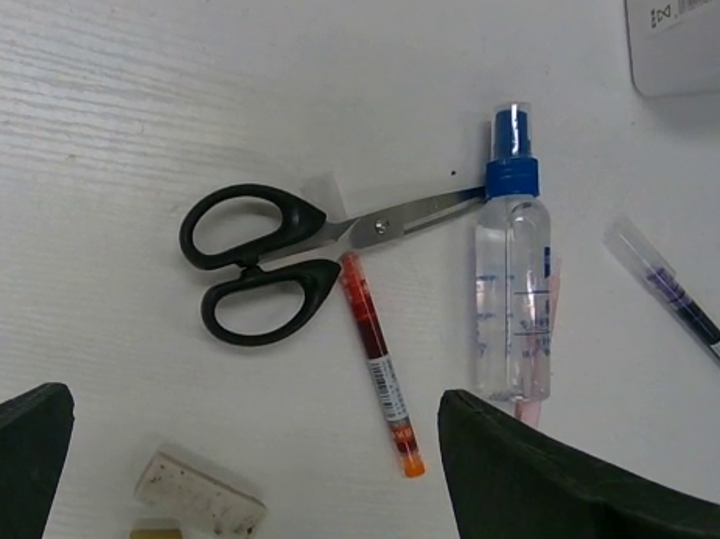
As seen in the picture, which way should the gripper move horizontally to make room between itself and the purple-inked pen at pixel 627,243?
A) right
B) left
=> B) left
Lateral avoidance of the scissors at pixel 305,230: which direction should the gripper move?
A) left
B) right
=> A) left
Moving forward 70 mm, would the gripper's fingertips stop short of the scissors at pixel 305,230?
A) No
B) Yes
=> B) Yes
